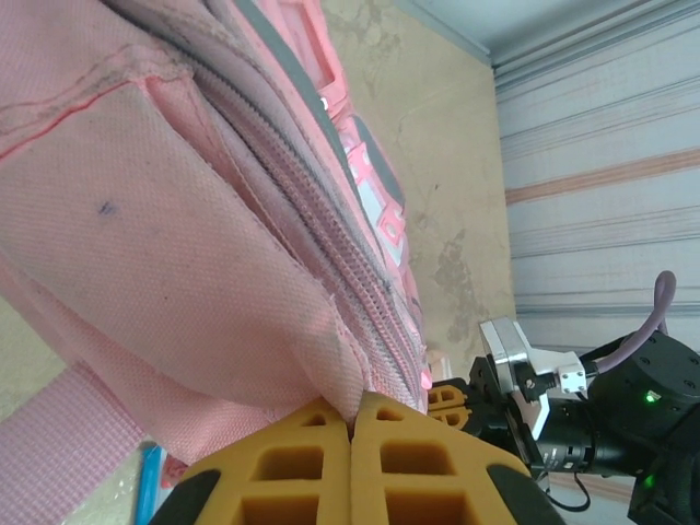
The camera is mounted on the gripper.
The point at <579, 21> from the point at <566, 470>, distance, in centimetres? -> Approx. 74.7 cm
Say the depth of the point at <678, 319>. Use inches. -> Approx. 25.3 in
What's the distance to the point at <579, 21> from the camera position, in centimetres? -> Approx. 73.5 cm
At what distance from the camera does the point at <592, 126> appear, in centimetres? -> Approx. 72.9 cm
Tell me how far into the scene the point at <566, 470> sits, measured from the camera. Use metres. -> Approx. 0.328 m
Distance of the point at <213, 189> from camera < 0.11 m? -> Yes
